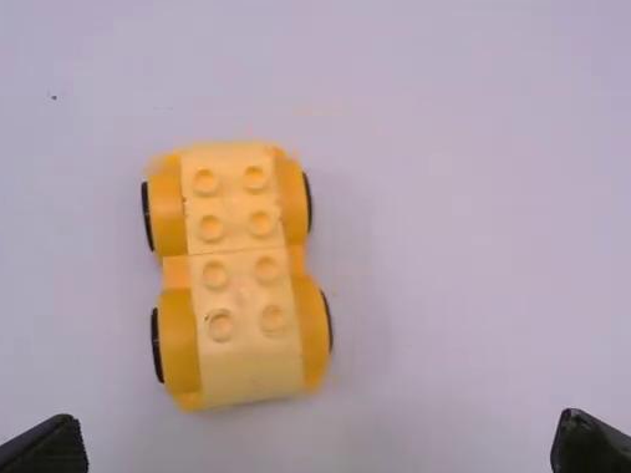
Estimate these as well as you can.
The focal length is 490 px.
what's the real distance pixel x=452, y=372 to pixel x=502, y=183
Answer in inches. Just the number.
3.7
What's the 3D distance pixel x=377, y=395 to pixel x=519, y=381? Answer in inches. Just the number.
2.5
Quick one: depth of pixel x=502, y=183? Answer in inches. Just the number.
9.2
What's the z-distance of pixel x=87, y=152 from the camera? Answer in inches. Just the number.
7.9
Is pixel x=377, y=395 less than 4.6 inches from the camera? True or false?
false
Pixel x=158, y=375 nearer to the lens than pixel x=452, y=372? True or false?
true
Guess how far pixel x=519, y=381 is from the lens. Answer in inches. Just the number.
8.0
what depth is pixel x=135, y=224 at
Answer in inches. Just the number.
7.7
